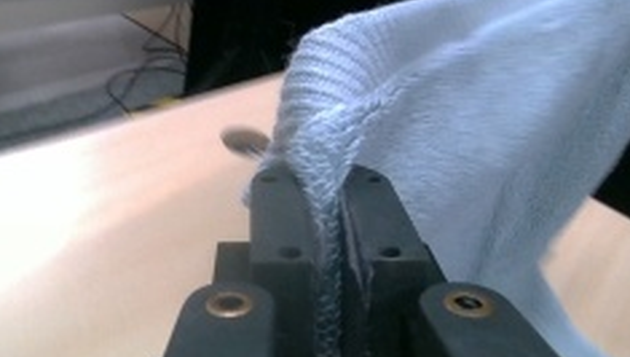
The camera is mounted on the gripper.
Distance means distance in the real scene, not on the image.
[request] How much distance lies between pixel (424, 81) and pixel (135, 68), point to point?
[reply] 200.8 centimeters
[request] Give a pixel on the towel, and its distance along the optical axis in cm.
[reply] (497, 106), 18.5 centimeters
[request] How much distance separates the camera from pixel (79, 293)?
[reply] 35.0 centimeters
